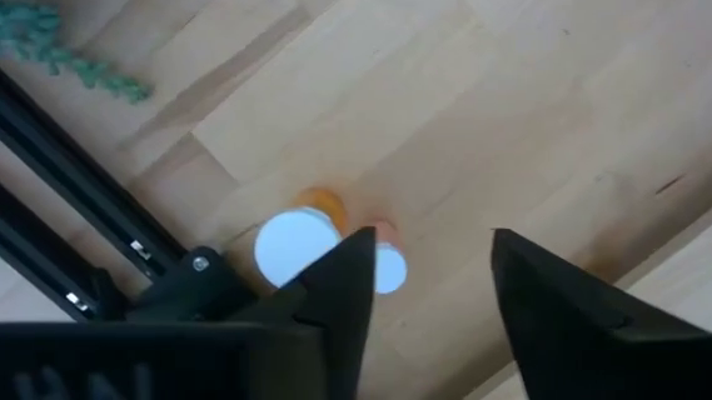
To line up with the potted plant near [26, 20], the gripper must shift left.
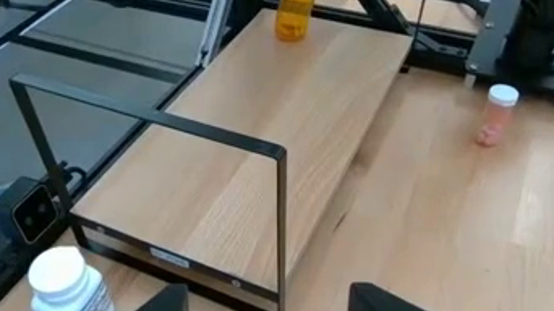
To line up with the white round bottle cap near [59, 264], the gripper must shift left.
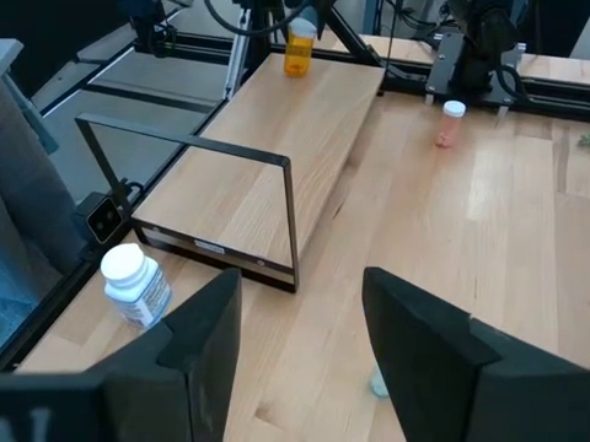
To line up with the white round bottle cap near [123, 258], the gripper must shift left.
